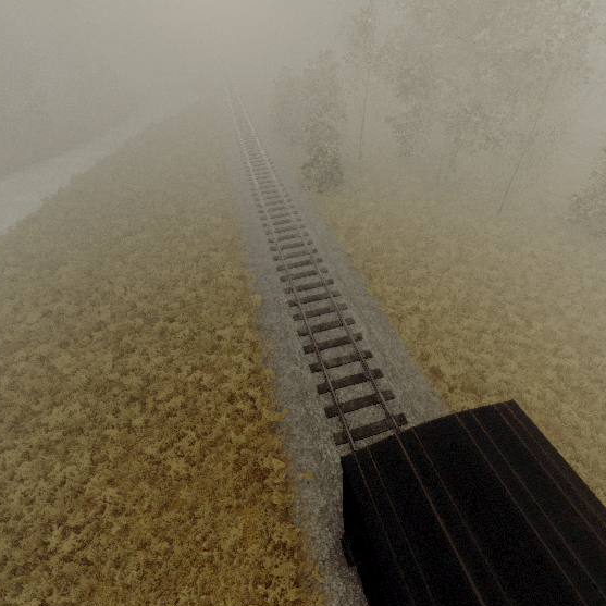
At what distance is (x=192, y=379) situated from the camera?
45.2 ft

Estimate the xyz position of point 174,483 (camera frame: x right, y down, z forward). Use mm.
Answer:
(-3979, 5645, 11050)

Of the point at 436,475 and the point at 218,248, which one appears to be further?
the point at 218,248

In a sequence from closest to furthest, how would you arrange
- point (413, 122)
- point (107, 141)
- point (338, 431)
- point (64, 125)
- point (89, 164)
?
1. point (338, 431)
2. point (413, 122)
3. point (89, 164)
4. point (107, 141)
5. point (64, 125)

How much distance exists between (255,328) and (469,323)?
9433 mm

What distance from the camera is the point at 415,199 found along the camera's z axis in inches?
958

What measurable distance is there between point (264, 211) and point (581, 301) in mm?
18375

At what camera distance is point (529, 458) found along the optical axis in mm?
5448

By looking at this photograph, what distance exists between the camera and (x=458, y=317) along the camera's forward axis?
1573 centimetres

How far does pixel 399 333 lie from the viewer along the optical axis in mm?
14848

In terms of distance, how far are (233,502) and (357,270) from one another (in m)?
12.1

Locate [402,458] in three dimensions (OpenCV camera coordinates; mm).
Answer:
(1626, 2538, 5592)

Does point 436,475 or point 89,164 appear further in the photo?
point 89,164

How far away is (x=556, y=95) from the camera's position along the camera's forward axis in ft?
71.1

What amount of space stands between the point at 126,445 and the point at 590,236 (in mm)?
25279

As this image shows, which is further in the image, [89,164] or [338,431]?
[89,164]

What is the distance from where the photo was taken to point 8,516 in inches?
425

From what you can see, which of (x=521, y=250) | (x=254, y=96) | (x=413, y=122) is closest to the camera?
(x=521, y=250)

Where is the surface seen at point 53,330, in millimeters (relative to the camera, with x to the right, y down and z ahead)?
(-11664, 1285, 16945)
